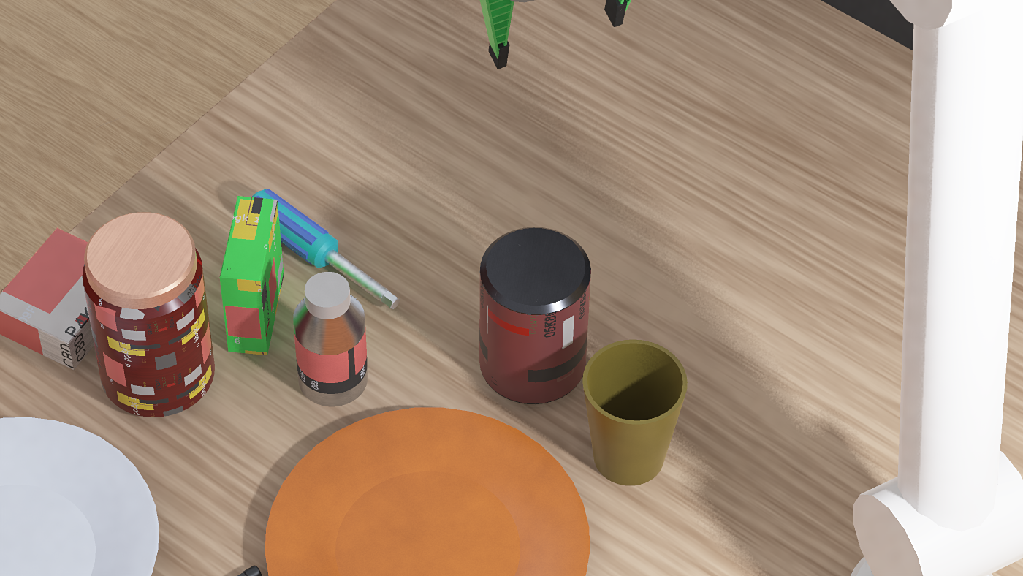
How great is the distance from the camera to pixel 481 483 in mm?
1824

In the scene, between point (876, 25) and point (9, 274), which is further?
point (9, 274)

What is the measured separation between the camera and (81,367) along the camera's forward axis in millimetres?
1884

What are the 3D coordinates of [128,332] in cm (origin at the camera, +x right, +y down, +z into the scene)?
(-25.1, 2.9, 177.7)

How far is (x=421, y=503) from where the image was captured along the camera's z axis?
1814 mm

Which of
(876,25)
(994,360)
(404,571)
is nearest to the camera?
(994,360)

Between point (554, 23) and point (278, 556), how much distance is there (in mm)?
527

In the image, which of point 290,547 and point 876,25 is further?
point 876,25

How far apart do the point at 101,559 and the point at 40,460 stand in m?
0.089

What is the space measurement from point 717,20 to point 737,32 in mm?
19

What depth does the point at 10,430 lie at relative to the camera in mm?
1828

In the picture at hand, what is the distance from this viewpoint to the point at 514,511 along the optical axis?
1.809m

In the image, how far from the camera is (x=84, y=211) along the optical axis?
286.4 centimetres

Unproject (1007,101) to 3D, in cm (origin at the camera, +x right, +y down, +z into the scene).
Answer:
(25.7, -9.6, 140.5)

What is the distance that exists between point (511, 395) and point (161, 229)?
267 millimetres

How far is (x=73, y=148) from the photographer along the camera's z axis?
291.9cm

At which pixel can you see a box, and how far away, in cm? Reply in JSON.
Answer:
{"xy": [50, 302], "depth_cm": 187.9}

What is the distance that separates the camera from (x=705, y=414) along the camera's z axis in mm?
1866

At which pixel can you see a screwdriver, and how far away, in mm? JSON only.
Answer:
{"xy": [321, 248], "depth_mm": 1922}
